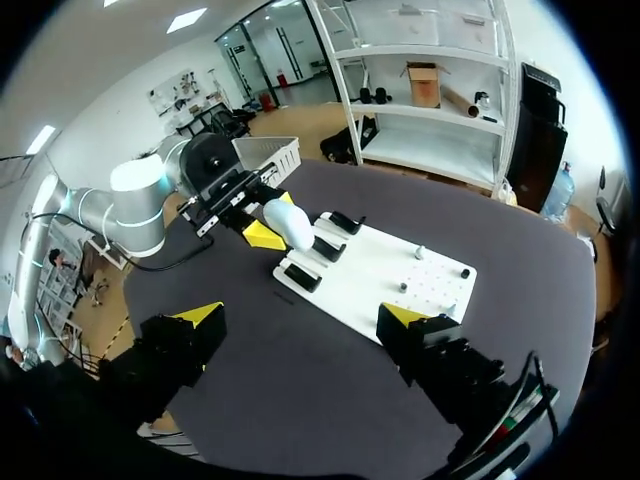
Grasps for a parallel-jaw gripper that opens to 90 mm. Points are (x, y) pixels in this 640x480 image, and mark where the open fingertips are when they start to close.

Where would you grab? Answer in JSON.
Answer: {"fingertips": [[412, 265], [425, 248]]}

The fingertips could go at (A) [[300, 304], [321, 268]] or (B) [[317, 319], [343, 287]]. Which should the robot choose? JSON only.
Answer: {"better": "A", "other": "misses"}

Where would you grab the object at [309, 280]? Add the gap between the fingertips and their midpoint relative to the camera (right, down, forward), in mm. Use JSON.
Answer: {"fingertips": [[297, 293], [314, 271]], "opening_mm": 43, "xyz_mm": [-2, 75, 318]}

